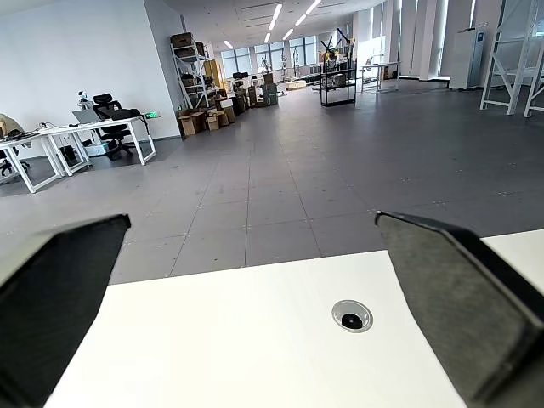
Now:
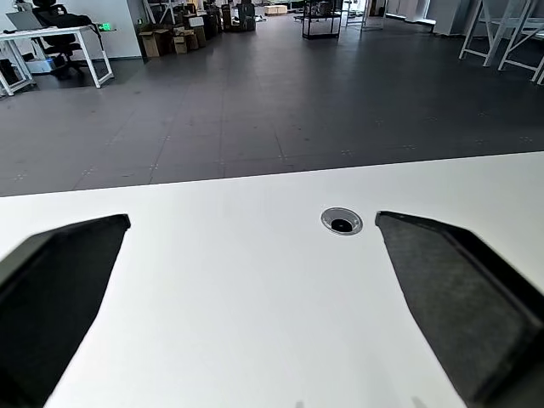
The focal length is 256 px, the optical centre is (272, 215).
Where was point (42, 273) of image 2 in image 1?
on the gripper
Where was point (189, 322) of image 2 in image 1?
out of view
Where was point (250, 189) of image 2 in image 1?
[264, 280]
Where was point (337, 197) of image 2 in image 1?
[348, 287]
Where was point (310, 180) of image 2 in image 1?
[322, 268]
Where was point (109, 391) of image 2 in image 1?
out of view
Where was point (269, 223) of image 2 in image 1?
[281, 319]
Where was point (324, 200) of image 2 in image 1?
[336, 295]
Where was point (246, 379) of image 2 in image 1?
out of view
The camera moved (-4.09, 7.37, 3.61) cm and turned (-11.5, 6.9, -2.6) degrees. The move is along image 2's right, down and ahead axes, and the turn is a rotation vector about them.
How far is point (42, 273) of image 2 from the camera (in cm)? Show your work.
Same point in image 1: it moves with the camera, so can't triangulate
Depth ≈ 6.1 cm
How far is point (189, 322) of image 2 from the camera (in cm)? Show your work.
Same point in image 1: out of view, so can't triangulate
Depth ≈ 30.2 cm
